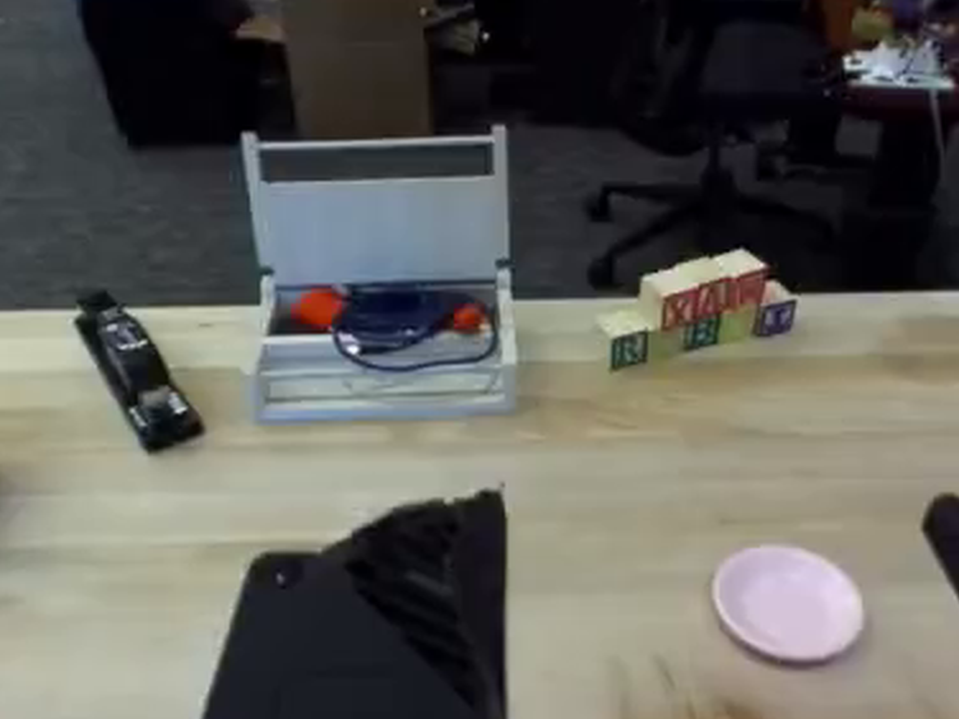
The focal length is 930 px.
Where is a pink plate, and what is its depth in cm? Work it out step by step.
Pixel: (784, 592)
Opposite edges: (715, 604), (860, 604)
Span in the image = 860 - 715 = 145 px
Physical span ~ 7.7 cm
Distance = focal length * physical span / span in the image = 930 * 7.7 / 145 = 49.4 cm
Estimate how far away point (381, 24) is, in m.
2.96
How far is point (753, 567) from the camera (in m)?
0.52
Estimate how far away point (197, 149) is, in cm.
315.4
